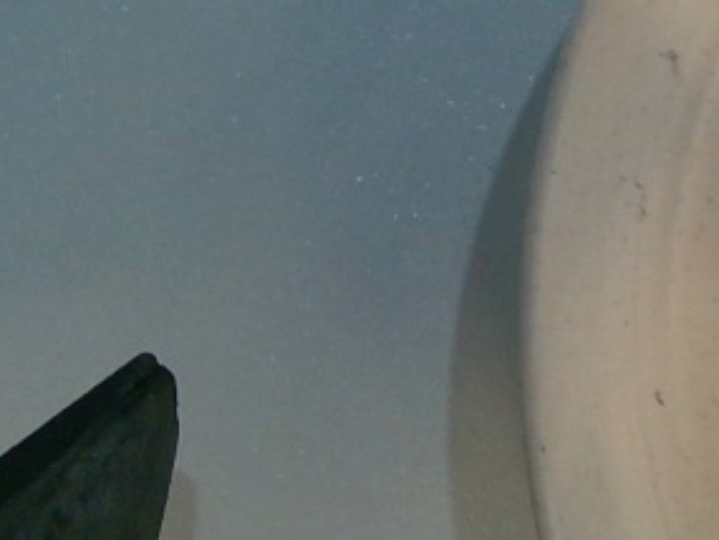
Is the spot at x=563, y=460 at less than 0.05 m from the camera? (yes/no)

no

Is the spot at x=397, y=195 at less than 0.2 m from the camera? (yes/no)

yes

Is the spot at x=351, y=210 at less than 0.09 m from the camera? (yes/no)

no

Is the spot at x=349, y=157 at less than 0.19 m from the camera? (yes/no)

yes

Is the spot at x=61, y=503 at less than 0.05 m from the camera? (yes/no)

no

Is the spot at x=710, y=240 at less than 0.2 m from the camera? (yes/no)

yes

